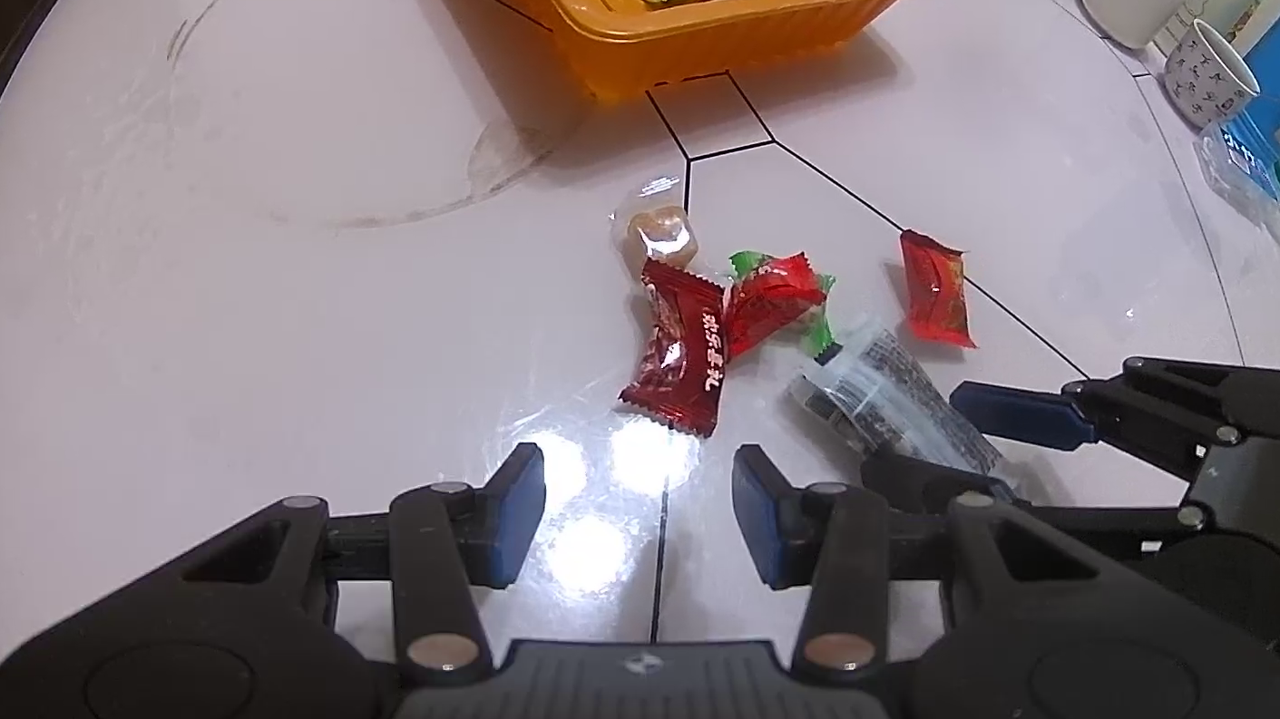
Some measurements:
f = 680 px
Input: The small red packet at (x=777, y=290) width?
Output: roughly 0.8 in
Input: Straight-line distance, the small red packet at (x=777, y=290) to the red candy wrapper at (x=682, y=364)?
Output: roughly 1.5 in
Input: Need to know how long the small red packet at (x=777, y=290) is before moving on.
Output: roughly 1.3 in
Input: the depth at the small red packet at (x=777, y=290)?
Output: roughly 8.4 in
